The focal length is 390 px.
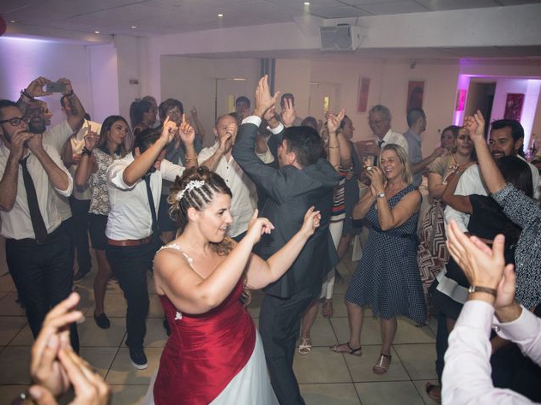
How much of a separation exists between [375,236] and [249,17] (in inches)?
140

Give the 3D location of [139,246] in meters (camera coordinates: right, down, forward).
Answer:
(-0.91, 0.30, 2.73)

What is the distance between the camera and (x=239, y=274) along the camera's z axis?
1421mm

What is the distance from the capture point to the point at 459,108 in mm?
11095

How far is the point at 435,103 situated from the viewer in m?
10.3

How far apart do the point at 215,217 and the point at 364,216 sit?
1.53m

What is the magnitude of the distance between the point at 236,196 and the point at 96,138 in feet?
4.10

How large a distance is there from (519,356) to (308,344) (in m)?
1.64

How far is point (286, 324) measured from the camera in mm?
2454

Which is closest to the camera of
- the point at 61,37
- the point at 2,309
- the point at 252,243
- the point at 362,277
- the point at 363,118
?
the point at 252,243

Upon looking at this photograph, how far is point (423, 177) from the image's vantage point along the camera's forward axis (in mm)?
4760

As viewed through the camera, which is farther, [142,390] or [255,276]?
[142,390]

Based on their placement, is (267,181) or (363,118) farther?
(363,118)

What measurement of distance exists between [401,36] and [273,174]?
3.03 metres

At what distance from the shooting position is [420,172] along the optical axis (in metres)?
4.86

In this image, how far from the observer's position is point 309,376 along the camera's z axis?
9.46ft

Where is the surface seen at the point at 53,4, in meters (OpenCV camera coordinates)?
(-2.57, -2.34, 4.66)

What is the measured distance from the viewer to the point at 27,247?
2.47m

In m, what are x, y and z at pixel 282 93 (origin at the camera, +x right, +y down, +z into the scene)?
(0.25, -2.22, 8.00)

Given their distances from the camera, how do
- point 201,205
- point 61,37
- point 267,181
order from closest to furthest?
point 201,205 < point 267,181 < point 61,37

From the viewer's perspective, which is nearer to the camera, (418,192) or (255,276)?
(255,276)

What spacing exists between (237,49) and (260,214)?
413 centimetres

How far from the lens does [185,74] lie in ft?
25.3
